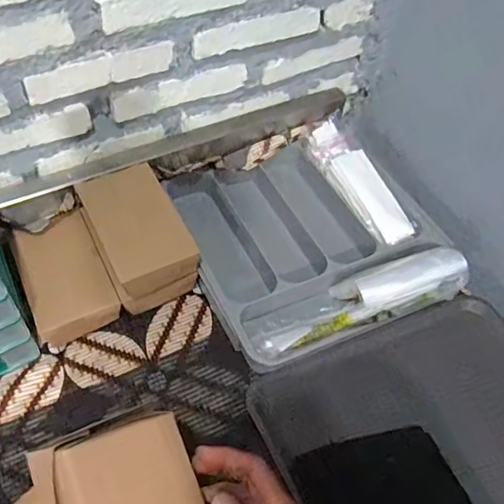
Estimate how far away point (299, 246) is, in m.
0.715
